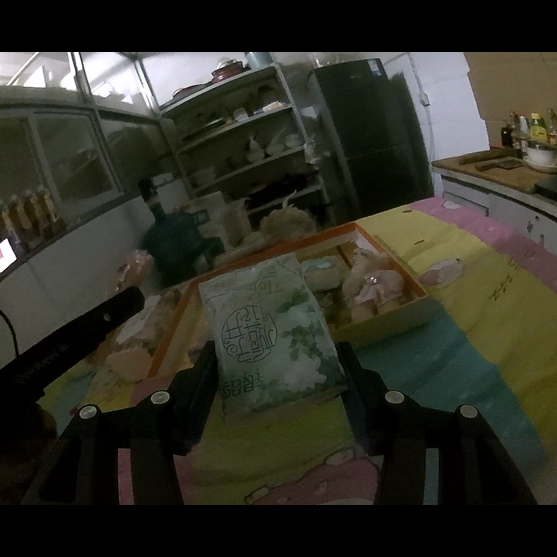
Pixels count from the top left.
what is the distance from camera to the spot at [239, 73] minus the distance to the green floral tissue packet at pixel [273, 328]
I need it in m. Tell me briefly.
The spot at [239, 73] is farther by 1.43 meters.
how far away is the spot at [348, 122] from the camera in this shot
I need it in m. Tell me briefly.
Looks like 1.55 meters.
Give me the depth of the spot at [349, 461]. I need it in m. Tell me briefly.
It's 0.14 meters away.
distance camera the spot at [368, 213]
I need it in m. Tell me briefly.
The spot at [368, 213] sits about 1.89 meters away.
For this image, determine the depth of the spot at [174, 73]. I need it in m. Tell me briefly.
About 1.69 meters.
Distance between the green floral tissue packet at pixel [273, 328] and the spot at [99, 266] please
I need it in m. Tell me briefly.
Estimated: 0.90 meters.
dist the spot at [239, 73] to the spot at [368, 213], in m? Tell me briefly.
Roughly 1.53 meters in a straight line.
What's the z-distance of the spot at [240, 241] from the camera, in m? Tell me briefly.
Depth: 1.56 meters.
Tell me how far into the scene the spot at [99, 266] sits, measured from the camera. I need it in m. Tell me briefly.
Roughly 0.75 meters.
